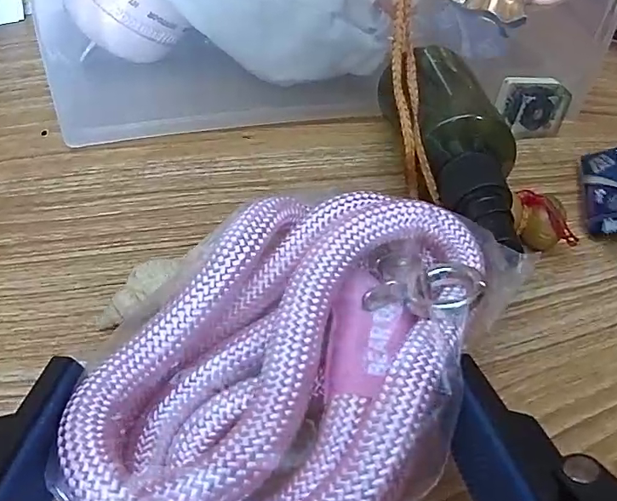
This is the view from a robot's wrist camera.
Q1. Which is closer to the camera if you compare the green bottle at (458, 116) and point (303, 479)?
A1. point (303, 479)

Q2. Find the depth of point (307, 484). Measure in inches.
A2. about 3.5 inches

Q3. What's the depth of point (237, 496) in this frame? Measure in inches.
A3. about 3.4 inches

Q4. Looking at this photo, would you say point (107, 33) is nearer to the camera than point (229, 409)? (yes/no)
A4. no

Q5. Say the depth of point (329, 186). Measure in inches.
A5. about 7.4 inches

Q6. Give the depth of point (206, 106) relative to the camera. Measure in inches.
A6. about 7.5 inches

